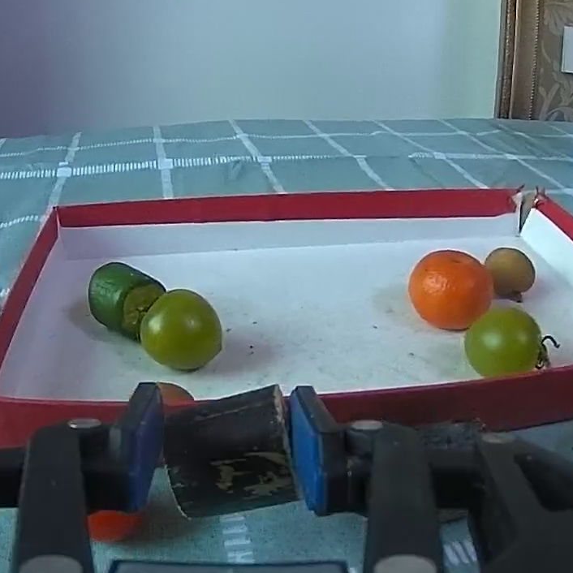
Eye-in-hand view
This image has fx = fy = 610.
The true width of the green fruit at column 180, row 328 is 0.03 m.
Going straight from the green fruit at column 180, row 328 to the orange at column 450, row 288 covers 0.13 m.
